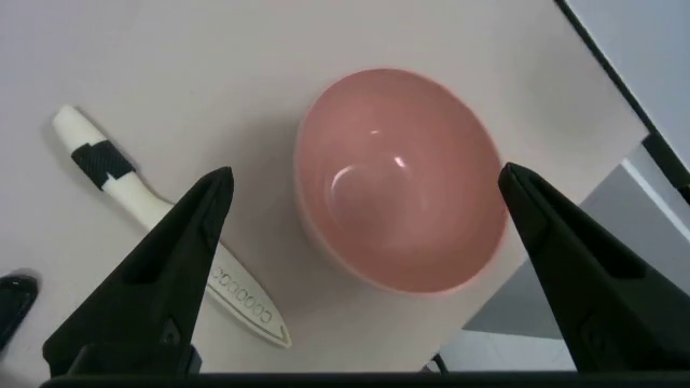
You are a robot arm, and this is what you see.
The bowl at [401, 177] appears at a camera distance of 29 centimeters.
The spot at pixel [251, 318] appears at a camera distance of 23 centimeters.
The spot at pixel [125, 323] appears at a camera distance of 7 centimeters.
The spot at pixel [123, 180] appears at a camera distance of 22 centimeters.
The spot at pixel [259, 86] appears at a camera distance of 28 centimeters.
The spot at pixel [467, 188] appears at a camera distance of 27 centimeters.
